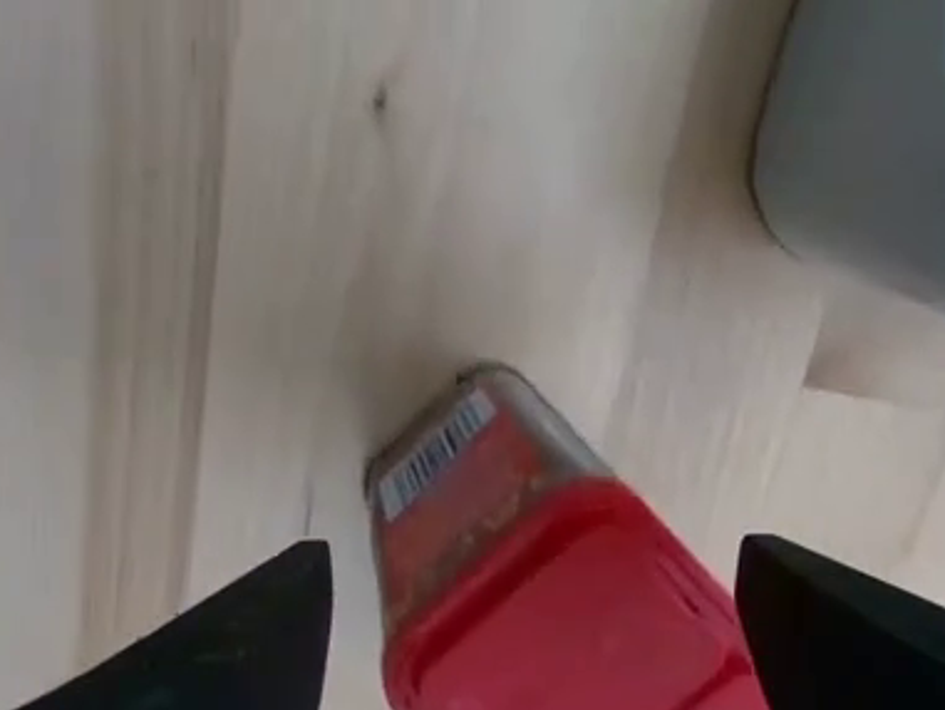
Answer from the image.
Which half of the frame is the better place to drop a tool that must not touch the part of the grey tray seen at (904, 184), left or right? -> left
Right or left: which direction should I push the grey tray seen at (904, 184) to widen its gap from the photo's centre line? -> right
